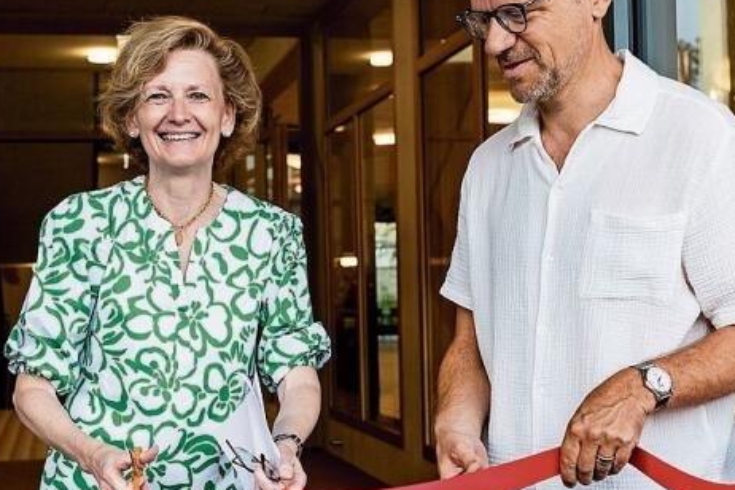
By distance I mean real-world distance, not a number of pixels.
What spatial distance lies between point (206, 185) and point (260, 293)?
19 cm

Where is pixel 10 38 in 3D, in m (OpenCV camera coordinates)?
(-3.02, -1.74, 12.66)

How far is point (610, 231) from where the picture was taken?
6.20 feet

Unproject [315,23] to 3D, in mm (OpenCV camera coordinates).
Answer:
(-374, -1613, 10772)

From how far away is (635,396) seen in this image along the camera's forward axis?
1738 millimetres

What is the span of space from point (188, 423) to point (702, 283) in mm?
819

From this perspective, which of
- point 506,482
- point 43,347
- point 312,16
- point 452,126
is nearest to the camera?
point 506,482

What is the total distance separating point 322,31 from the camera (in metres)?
10.6

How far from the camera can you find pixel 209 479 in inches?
88.0

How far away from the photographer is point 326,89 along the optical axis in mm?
10598

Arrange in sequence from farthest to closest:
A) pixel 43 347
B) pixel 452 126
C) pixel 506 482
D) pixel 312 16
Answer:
pixel 312 16 → pixel 452 126 → pixel 43 347 → pixel 506 482

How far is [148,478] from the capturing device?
2.22 metres

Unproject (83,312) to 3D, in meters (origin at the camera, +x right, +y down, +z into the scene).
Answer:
(-0.43, 0.10, 2.23)

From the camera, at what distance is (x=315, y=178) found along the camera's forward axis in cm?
1108

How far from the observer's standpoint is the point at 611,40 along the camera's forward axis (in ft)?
8.50

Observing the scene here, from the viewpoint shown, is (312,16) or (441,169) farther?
(312,16)

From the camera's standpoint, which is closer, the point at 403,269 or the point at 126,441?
the point at 126,441

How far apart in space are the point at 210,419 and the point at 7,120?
42.9 ft

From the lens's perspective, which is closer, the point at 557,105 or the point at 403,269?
the point at 557,105

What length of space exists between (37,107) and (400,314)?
742cm

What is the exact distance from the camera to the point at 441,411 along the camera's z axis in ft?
6.87

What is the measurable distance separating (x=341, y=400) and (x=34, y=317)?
8154 millimetres

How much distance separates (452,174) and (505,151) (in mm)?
5129
